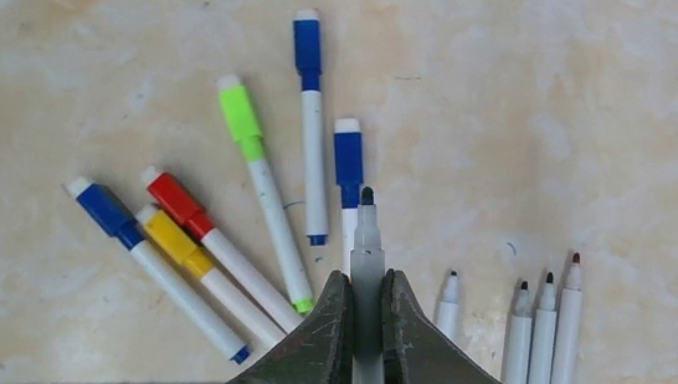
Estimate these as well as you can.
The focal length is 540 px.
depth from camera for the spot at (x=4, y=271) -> Estimated at 26 centimeters.
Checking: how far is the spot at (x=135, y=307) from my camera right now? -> About 26 centimeters.
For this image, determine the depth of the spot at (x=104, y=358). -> Looks like 25 centimeters.
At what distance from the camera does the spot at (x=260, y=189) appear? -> Its depth is about 25 centimeters.
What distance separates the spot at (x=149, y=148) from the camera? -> The camera is 26 centimeters from the spot at (x=149, y=148).
